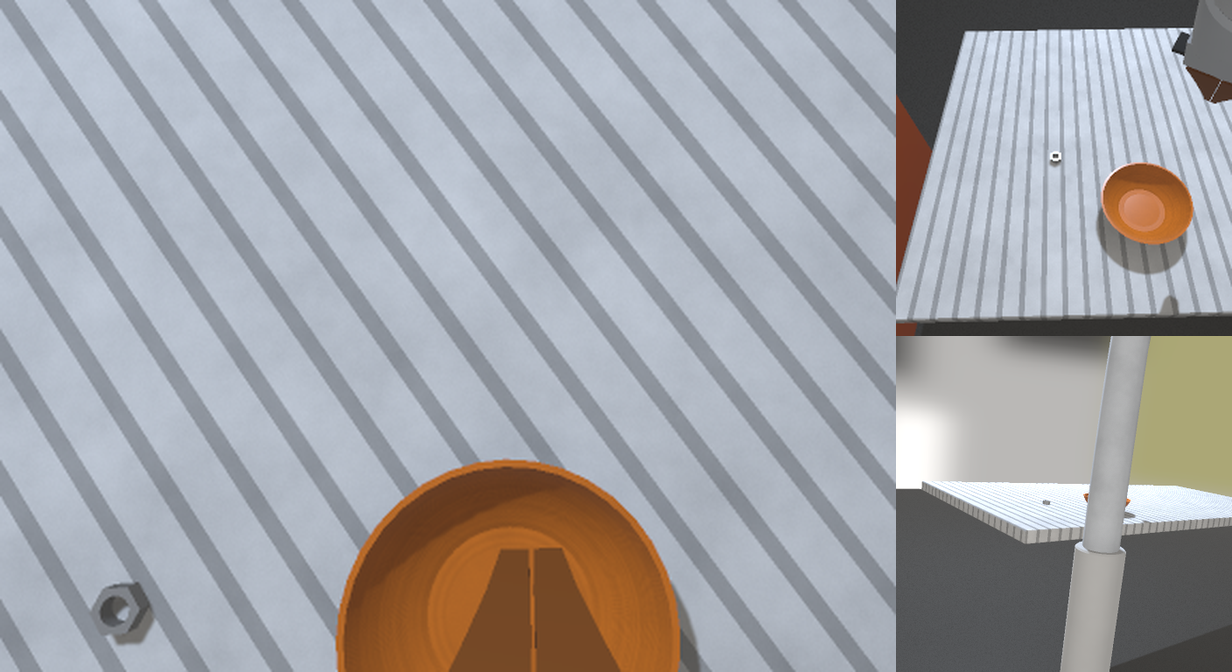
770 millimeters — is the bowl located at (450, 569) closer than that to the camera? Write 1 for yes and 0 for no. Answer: 1
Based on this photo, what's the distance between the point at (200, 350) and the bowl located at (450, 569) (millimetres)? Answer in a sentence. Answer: I get 158 millimeters.
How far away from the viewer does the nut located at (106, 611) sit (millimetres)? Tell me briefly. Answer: Approximately 375 millimeters.
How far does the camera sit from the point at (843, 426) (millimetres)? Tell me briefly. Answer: 350 millimeters.
